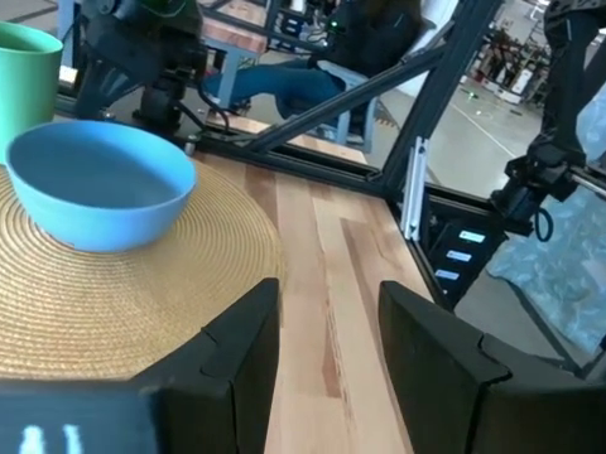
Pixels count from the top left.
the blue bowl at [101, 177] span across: 14.0 cm.
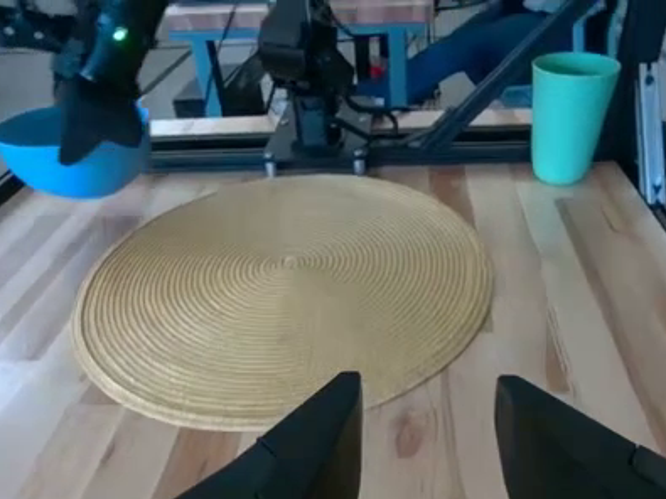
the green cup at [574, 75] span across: 7.2 cm.
